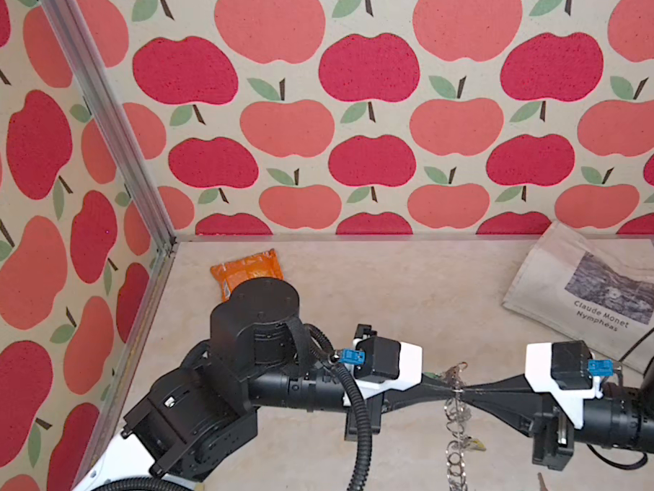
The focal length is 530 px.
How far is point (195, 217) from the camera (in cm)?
124.6
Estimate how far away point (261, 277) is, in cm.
45.0
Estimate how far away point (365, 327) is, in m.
0.495
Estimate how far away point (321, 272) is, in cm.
118.3
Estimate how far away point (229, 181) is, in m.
1.183
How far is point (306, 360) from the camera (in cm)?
48.1
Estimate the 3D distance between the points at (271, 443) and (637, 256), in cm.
88.6
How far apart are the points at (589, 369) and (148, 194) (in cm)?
105.9
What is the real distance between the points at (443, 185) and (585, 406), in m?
0.786
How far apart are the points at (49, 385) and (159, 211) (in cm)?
50.2
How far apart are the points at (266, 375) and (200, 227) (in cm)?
89.4
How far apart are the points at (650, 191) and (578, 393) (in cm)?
83.6
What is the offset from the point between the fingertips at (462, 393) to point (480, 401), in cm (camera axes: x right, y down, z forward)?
1.7, 0.8, -0.2
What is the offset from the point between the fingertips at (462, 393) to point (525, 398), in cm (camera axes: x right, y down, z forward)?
5.1, -0.3, -4.0
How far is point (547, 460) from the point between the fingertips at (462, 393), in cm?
9.7
